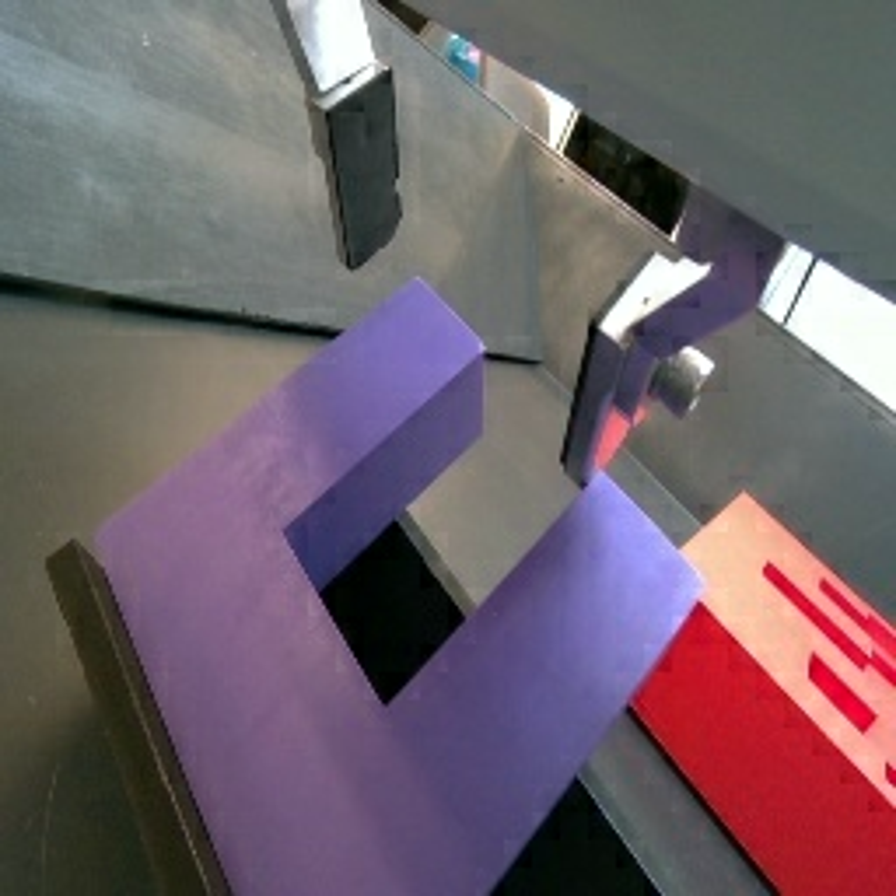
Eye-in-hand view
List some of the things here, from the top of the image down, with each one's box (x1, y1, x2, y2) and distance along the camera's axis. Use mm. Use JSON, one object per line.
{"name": "purple U-shaped block", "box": [98, 280, 700, 896], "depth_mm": 100}
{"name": "red block", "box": [634, 494, 896, 896], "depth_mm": 209}

